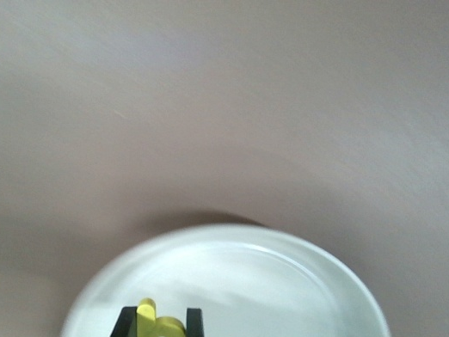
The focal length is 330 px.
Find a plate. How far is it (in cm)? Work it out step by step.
Position in the image: (272, 292)
Edges: (90, 282), (389, 333)
Apparent size = √((389 - 90)² + (333 - 282)²) = 303 px
Real size ≈ 17.2 cm
Distance = focal length × real size / apparent size = 330 × 17.2 / 303 = 18.7 cm
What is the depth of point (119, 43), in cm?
17.8
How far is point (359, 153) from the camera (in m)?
0.190
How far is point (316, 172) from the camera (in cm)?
19.3
